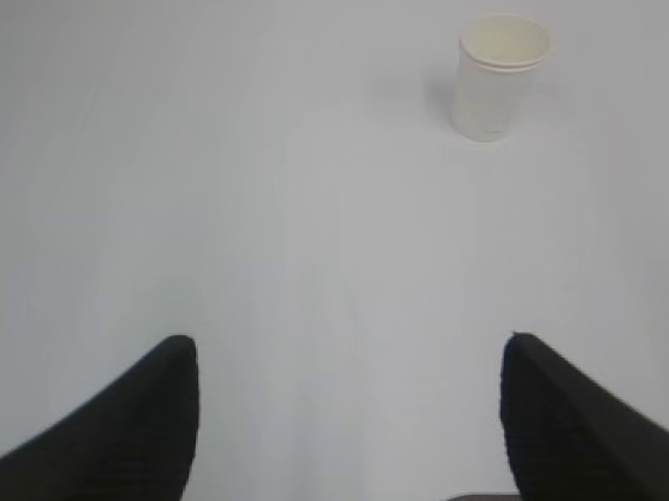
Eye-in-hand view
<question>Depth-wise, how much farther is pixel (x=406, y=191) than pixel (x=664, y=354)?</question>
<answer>8.1 cm.</answer>
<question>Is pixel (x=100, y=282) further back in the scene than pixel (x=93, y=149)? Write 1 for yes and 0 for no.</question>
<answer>0</answer>
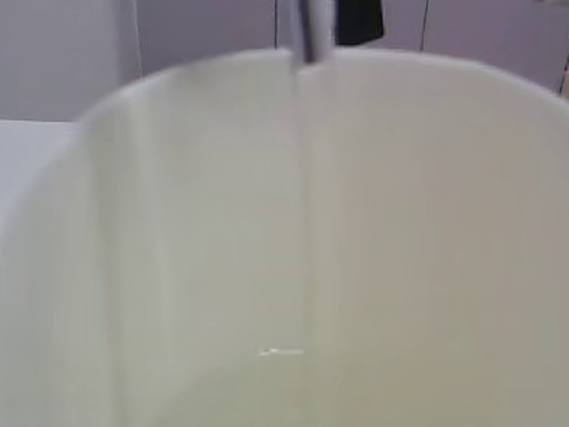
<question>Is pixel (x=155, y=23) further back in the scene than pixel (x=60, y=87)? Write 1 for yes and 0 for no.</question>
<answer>1</answer>
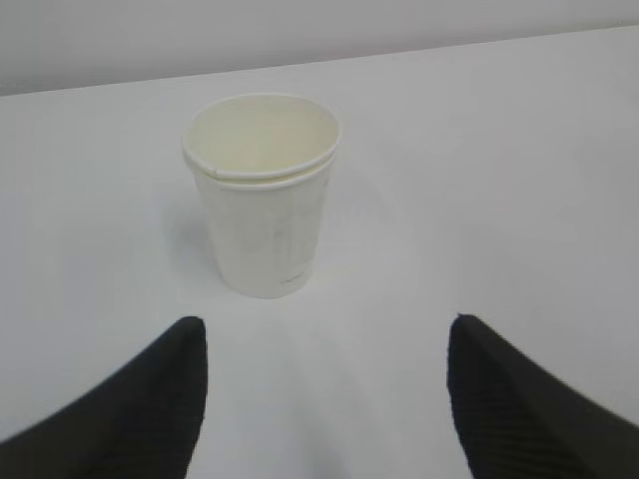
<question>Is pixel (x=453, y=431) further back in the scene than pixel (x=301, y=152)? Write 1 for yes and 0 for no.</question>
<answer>0</answer>
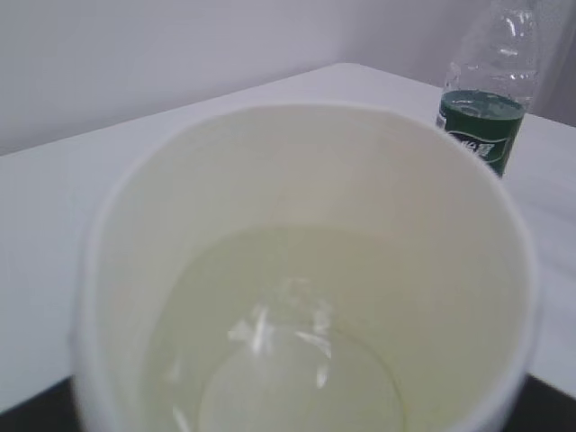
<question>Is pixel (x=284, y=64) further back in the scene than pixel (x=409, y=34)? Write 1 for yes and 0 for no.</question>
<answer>0</answer>
